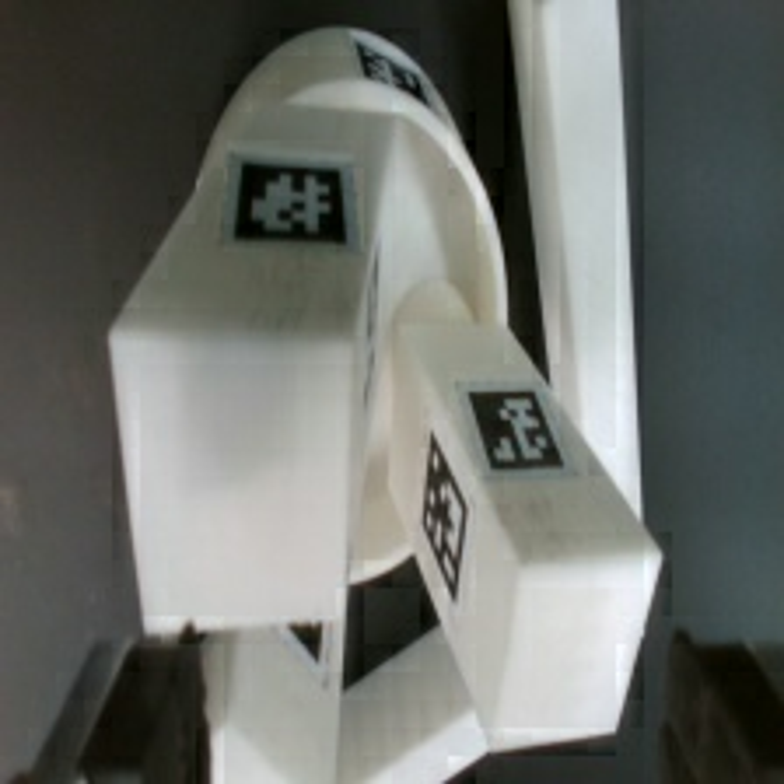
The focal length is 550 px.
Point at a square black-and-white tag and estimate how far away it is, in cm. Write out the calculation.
Pixel: (267, 201)
Opposite edges: (233, 199), (348, 203)
Apparent span = sqrt((348 - 233)^2 + (203 - 199)^2) = 115 px
Real span: about 2.2 cm
Distance from the camera = focal length * real span / apparent span = 550 * 2.2 / 115 = 10.5 cm
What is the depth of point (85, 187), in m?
0.167
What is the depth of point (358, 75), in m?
0.143
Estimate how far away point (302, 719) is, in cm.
13.8
